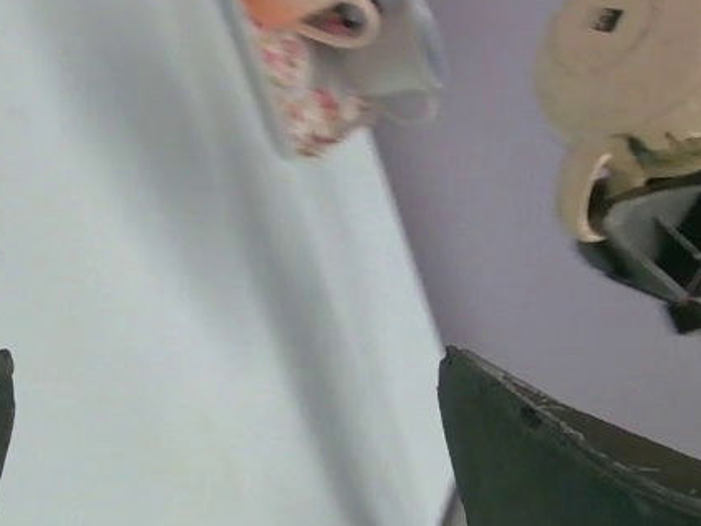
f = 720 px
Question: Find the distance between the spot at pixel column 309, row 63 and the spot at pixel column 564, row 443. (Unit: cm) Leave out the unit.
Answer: 58.4

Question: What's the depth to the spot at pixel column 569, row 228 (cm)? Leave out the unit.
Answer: 38.9

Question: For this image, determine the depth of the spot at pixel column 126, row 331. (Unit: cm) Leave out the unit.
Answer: 35.8

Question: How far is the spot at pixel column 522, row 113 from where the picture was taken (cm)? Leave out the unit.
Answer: 77.7

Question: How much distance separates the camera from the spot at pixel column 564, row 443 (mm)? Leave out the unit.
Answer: 101

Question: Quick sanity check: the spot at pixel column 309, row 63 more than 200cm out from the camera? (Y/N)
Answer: N.

